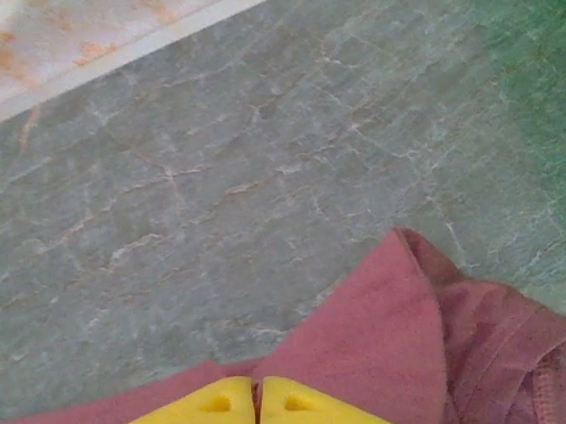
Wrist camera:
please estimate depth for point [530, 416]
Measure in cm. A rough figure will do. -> approx. 21 cm
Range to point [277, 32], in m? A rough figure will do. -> approx. 0.34 m
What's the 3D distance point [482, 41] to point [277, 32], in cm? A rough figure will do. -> approx. 13 cm
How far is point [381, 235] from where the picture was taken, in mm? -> approx. 266 mm
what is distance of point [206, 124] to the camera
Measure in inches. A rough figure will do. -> approx. 13 in
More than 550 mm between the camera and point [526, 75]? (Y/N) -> N
